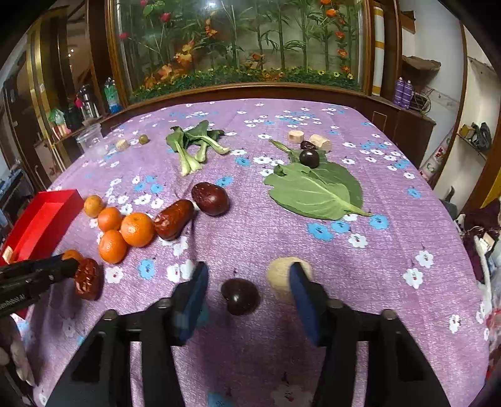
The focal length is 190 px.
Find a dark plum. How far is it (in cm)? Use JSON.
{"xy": [240, 296], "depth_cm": 12.3}
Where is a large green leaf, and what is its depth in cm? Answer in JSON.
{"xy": [316, 189], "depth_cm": 20.7}
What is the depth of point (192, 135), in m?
0.334
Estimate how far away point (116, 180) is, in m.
0.278
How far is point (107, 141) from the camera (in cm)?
44.9
